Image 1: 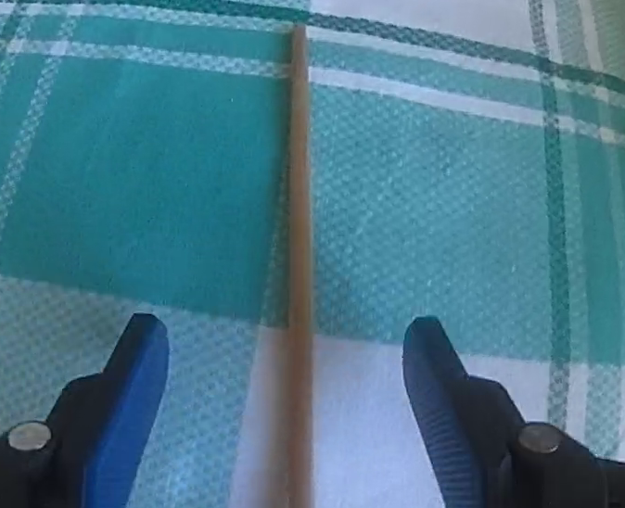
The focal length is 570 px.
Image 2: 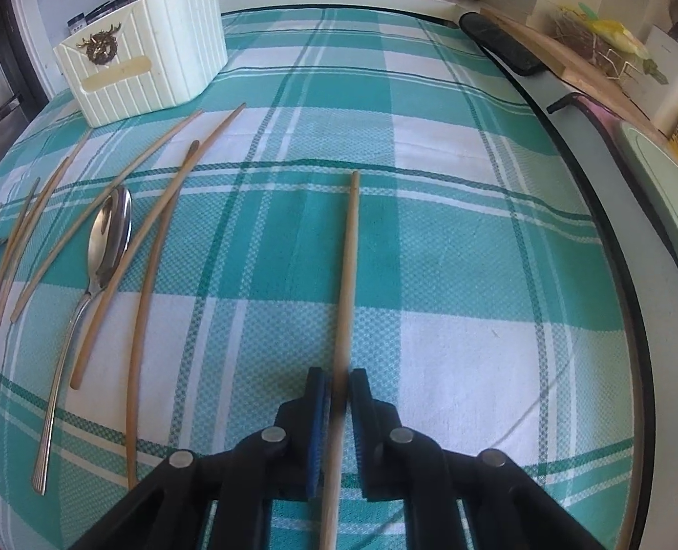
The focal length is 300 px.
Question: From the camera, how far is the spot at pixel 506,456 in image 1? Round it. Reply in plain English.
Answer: The spot at pixel 506,456 in image 1 is at a depth of 3 inches.

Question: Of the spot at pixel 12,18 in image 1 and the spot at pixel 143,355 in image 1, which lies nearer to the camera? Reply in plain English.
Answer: Of the spot at pixel 12,18 in image 1 and the spot at pixel 143,355 in image 1, the lower depth value goes to the spot at pixel 143,355 in image 1.

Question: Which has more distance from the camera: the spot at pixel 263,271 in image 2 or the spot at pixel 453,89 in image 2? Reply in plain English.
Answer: Comparing the spot at pixel 263,271 in image 2 and the spot at pixel 453,89 in image 2, the more distant object is the spot at pixel 453,89 in image 2.

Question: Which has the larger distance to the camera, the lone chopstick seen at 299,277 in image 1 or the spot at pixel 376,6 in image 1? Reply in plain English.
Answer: Depth comparison of the lone chopstick seen at 299,277 in image 1 and the spot at pixel 376,6 in image 1: the farther is the spot at pixel 376,6 in image 1.

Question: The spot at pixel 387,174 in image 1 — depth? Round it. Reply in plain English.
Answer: Relative to the camera, the spot at pixel 387,174 in image 1 sits at a depth of 6 inches.

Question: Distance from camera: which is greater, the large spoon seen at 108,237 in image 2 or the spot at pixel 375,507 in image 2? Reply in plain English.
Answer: Of the large spoon seen at 108,237 in image 2 and the spot at pixel 375,507 in image 2, the one with the larger depth is the large spoon seen at 108,237 in image 2.

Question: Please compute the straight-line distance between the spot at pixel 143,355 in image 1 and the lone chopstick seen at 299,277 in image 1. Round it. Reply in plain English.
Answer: The Euclidean distance from the spot at pixel 143,355 in image 1 to the lone chopstick seen at 299,277 in image 1 measures 2 inches.

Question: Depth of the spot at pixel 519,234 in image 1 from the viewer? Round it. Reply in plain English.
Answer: Relative to the camera, the spot at pixel 519,234 in image 1 sits at a depth of 6 inches.

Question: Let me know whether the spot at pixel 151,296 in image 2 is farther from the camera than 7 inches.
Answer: no

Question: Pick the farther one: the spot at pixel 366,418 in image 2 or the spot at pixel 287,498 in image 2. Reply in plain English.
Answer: Checking the spot at pixel 366,418 in image 2 against the spot at pixel 287,498 in image 2, the farther from the camera turns out to be the spot at pixel 366,418 in image 2.

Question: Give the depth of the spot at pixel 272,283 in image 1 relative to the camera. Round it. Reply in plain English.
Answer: The spot at pixel 272,283 in image 1 is at a depth of 6 inches.

